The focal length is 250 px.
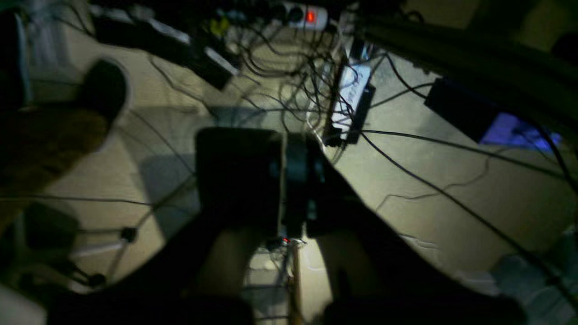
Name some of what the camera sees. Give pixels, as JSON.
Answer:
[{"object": "bare beige floor", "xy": [453, 171]}]

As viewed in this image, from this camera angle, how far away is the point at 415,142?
0.69 metres

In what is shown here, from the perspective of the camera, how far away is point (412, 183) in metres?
0.78

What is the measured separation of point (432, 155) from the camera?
72.5cm

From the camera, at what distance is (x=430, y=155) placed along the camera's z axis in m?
0.73

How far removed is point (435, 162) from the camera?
74.2 cm

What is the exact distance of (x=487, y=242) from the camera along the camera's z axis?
3.209 ft

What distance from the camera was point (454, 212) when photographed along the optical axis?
87.3 centimetres
